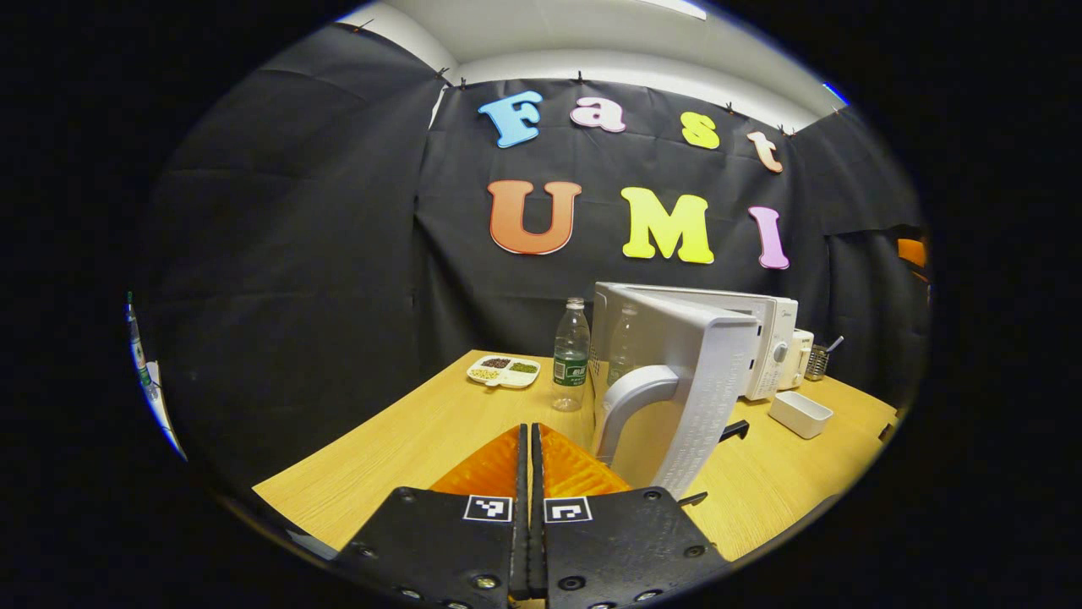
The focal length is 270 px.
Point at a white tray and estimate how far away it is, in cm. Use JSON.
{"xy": [509, 377], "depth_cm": 54.9}
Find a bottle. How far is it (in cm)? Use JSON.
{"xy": [572, 331], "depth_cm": 44.1}
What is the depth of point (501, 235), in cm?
82.6
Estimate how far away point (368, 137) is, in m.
0.521
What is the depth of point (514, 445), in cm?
12.0
